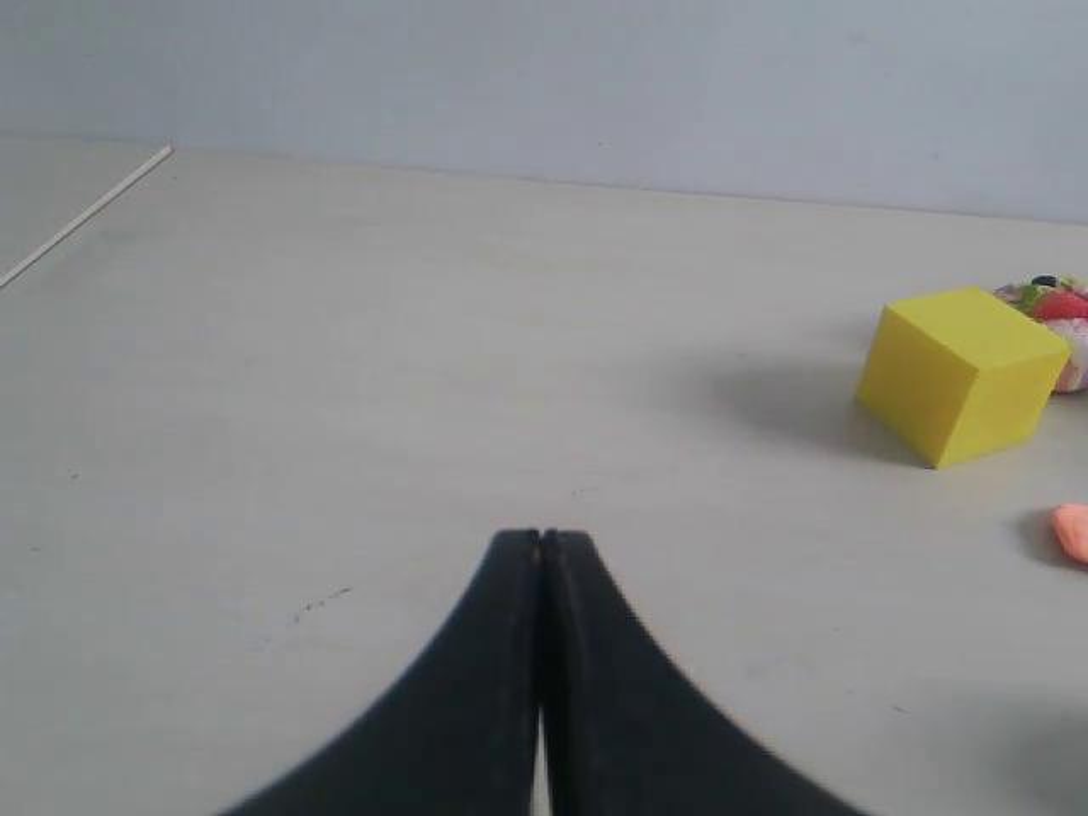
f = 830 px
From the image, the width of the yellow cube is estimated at 9.0 cm.
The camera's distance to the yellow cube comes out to 37.4 cm.
